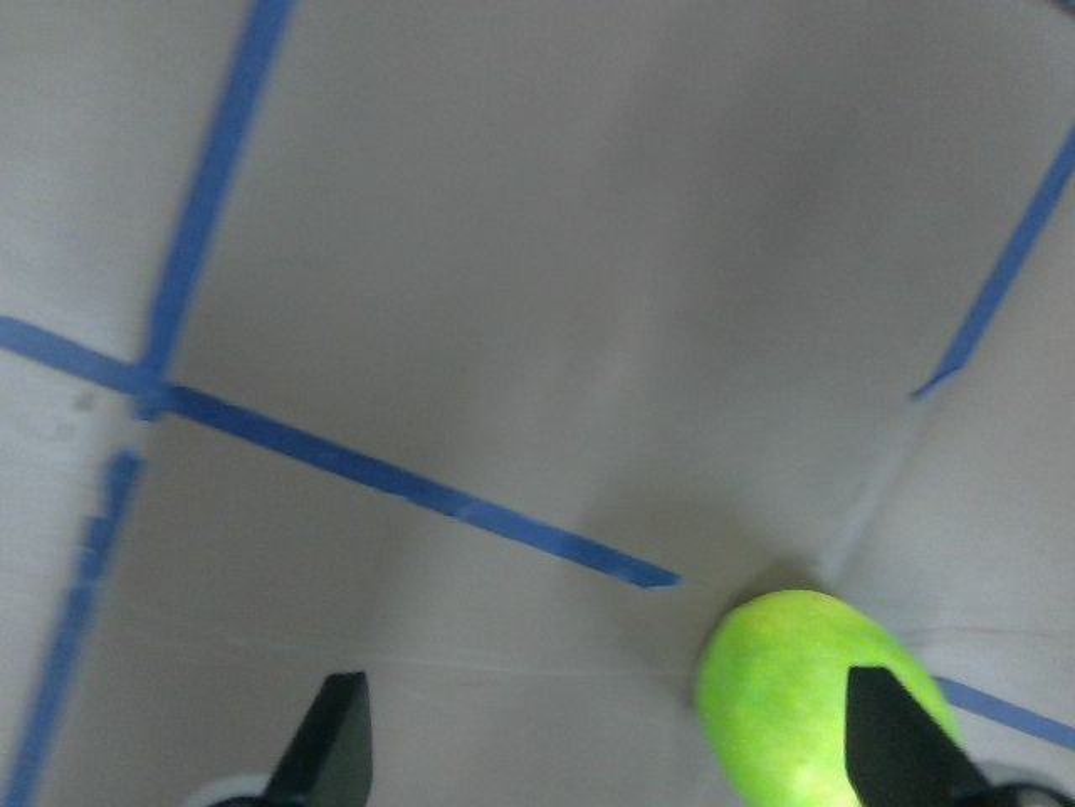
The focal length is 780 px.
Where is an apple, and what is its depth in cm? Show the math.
Location: (778, 659)
Edge pixels: (717, 757), (897, 642)
Span in pixels = √((897 − 717)² + (757 − 642)²) = 214 px
Real span ≈ 7.1 cm
Depth = focal length × real span / span in pixels = 780 × 7.1 / 214 = 25.9 cm
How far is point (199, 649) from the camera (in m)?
0.26
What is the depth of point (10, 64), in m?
0.20
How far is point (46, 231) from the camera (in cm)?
21.8
